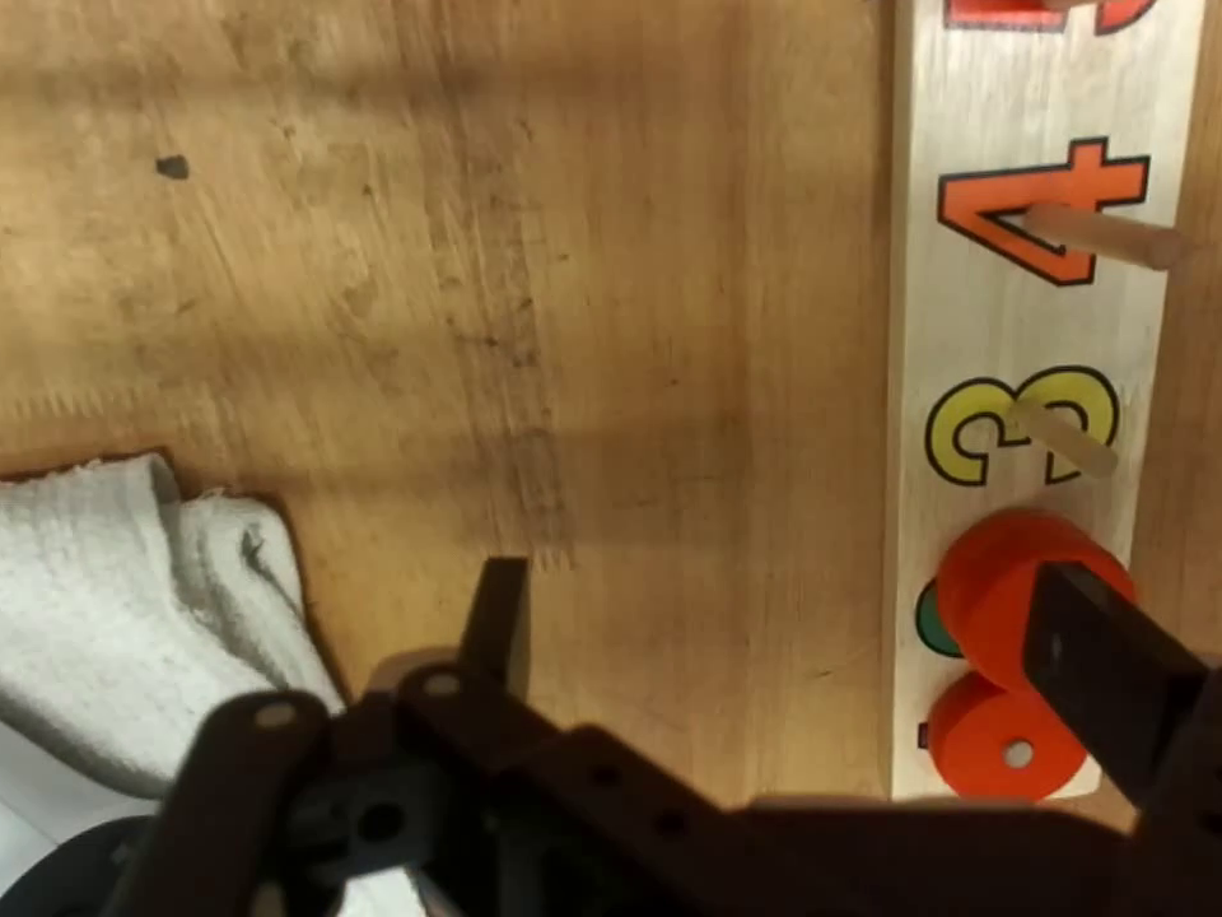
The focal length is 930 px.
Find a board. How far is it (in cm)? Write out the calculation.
Pixel: (1040, 91)
Endpoints: (889, 395), (1150, 402)
Span in the image = sqrt((1150 - 889)**2 + (402 - 395)**2) = 261 px
True span ~ 5.5 cm
Distance = focal length * true span / span in the image = 930 * 5.5 / 261 = 19.6 cm
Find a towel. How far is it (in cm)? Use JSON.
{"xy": [89, 600], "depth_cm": 20.3}
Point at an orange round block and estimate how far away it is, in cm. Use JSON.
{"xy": [1024, 539], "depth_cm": 19.8}
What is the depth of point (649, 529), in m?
0.222
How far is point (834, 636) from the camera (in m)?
0.234
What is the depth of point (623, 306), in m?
0.202
